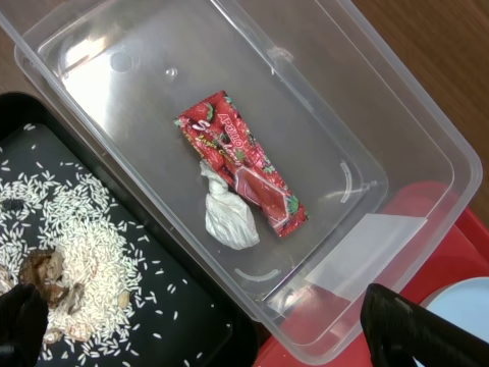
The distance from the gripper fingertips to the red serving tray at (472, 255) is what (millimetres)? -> 360 millimeters
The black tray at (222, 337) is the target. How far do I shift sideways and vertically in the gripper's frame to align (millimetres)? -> right 15 millimeters, then down 166 millimeters
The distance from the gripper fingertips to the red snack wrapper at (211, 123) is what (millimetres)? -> 203 millimeters
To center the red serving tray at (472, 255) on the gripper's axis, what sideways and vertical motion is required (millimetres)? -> right 270 millimeters, then down 137 millimeters
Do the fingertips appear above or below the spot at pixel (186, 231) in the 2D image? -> below
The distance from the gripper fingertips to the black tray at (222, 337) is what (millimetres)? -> 206 millimeters
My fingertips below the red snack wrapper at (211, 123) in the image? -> yes
